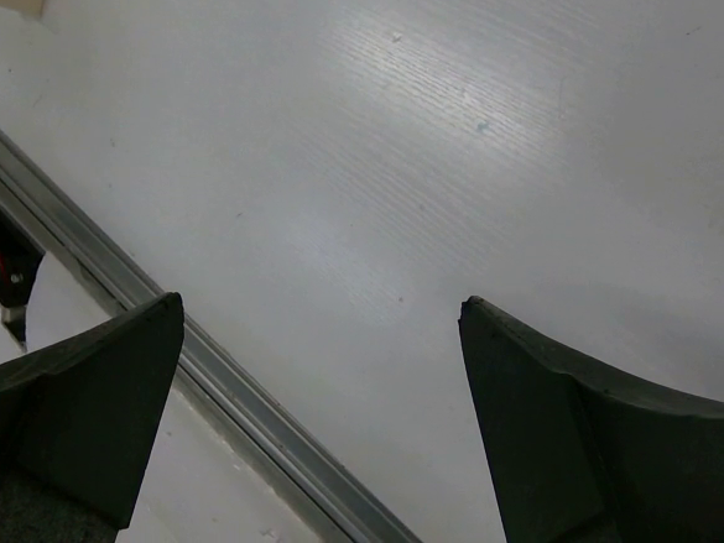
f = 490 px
How far are the gripper fingertips from the metal rail located at column 340, row 508?
1) 0.287 m
2) 0.079 m
3) 0.549 m
4) 0.151 m
1
